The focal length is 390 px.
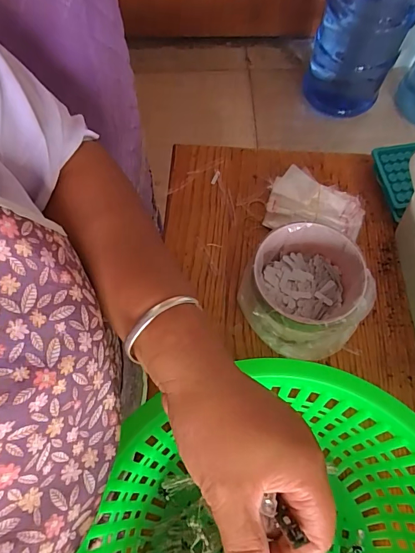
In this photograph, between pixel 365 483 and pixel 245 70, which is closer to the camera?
pixel 365 483

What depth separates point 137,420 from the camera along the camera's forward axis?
0.31m

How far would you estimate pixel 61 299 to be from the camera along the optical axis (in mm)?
213

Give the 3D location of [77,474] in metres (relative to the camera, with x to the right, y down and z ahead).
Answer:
(-0.074, 0.113, 0.225)

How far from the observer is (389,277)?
0.48 meters

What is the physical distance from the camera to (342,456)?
15.46 inches

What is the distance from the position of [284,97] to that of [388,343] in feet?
3.43

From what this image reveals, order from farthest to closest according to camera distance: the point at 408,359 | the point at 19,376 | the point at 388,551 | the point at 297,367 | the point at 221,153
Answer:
the point at 221,153 → the point at 408,359 → the point at 388,551 → the point at 297,367 → the point at 19,376

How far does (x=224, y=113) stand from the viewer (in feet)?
4.30

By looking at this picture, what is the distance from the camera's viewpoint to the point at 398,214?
0.50 meters

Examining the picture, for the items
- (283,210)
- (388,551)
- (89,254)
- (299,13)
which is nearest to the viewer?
(89,254)

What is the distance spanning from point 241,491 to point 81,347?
0.11 metres

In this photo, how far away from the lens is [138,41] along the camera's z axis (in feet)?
4.45

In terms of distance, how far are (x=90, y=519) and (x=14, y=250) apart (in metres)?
0.17

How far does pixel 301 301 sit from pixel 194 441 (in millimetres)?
281

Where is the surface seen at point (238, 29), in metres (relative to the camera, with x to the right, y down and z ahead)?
(0.109, -0.863, 1.371)

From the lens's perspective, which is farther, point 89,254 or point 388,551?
point 388,551

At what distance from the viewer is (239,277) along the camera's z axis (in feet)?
1.55

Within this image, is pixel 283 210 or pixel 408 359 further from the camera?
pixel 283 210

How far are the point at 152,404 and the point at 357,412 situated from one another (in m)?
0.17

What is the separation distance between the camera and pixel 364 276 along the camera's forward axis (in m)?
0.39

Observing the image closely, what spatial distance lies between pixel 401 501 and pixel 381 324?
184 millimetres

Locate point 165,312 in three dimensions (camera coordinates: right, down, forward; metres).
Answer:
(-0.025, 0.021, 0.229)
